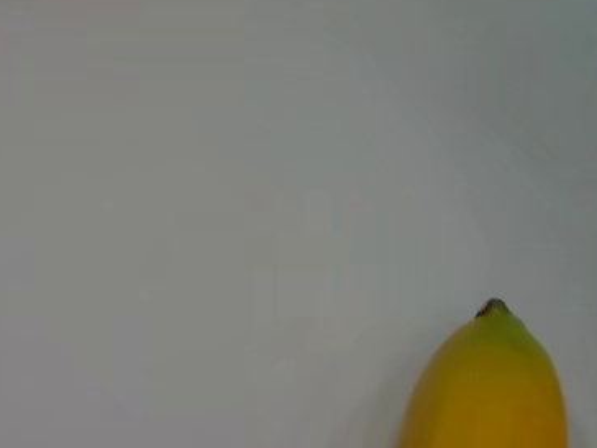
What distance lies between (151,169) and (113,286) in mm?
48

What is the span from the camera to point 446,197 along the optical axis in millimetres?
323

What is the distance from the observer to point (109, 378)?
264mm

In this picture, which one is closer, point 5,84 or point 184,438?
point 184,438

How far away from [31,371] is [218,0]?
0.160m

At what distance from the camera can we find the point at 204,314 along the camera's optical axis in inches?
11.01

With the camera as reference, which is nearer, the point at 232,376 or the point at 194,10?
the point at 232,376

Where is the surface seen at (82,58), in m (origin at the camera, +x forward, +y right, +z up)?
(0.338, -0.073, 0.056)

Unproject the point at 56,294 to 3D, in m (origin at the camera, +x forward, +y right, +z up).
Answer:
(0.281, -0.069, -0.020)

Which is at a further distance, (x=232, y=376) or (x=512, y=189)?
(x=512, y=189)

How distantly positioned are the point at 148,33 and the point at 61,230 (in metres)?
0.086

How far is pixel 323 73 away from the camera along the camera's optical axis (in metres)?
0.351

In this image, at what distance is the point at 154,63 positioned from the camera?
13.44 inches

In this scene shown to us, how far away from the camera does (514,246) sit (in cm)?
31.1

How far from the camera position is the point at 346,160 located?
33.0cm

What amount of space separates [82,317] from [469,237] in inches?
4.74

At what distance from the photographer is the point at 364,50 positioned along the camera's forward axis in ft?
1.180

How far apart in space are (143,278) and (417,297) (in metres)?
0.080

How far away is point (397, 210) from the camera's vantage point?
1.041 feet

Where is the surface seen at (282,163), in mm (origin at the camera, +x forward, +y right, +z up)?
(325, -5, 20)

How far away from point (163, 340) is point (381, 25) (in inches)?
6.07
